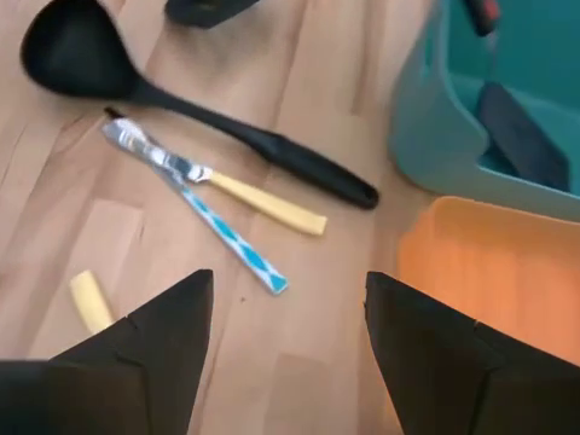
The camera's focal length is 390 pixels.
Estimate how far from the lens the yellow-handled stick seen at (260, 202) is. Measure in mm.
The depth is 343 mm.
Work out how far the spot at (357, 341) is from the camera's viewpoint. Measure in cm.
The camera is 33.0 cm from the spot at (357, 341).
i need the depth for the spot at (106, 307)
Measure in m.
0.288 m or so.
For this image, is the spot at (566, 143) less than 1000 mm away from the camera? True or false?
True.
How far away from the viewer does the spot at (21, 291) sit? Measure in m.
It's roughly 0.281 m from the lens.
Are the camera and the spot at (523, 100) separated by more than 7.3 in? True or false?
True.
